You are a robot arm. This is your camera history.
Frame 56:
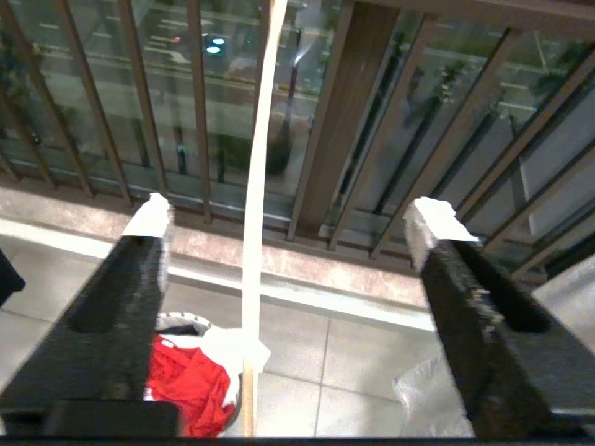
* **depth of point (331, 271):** 1.23 m
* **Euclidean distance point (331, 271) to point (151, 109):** 0.68 m
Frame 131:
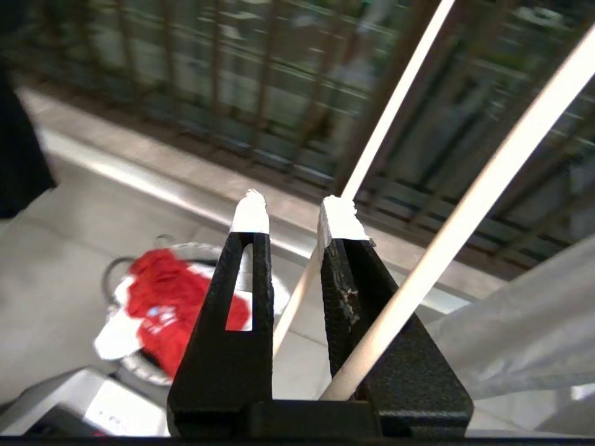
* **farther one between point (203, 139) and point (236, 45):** point (203, 139)
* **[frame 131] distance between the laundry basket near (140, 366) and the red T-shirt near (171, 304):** 0.17 m
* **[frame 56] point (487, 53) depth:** 0.67 m
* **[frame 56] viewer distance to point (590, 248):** 1.05 m
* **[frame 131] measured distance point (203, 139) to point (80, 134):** 0.40 m
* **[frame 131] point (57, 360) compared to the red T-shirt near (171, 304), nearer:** the red T-shirt near (171, 304)
